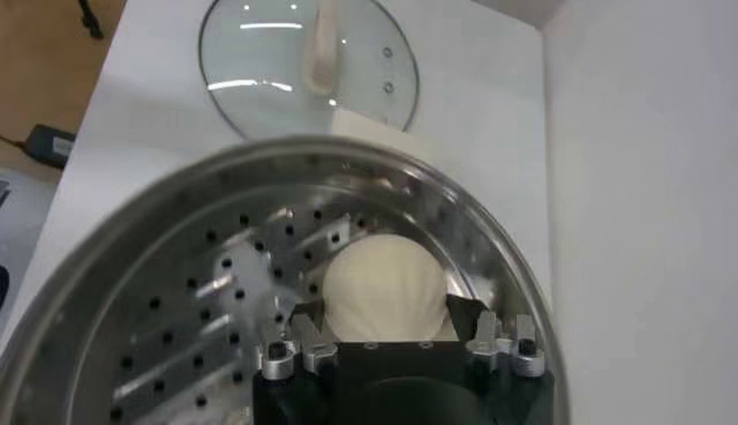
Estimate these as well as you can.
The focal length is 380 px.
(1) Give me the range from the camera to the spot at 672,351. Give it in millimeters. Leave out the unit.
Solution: 382
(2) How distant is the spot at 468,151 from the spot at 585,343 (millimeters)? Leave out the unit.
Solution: 291
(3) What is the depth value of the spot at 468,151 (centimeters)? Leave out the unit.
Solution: 53.8
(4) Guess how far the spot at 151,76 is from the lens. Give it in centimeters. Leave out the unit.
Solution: 42.6
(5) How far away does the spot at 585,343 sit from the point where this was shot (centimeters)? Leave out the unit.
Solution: 47.6
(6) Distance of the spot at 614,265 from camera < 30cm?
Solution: no
